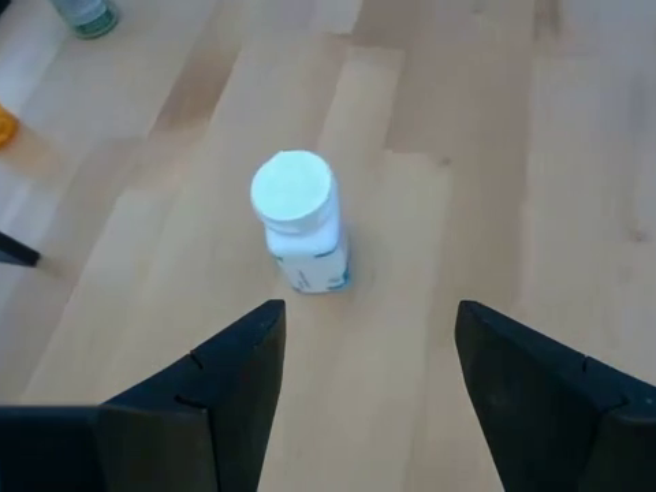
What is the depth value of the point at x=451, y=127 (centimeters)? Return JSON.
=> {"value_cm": 31.6}
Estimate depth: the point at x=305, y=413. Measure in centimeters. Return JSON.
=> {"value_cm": 24.4}
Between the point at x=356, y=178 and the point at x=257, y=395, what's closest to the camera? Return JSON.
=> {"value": "point at x=257, y=395"}
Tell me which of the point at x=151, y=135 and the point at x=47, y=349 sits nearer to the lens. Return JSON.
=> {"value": "point at x=47, y=349"}
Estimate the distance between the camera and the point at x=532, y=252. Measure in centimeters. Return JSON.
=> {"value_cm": 26.7}
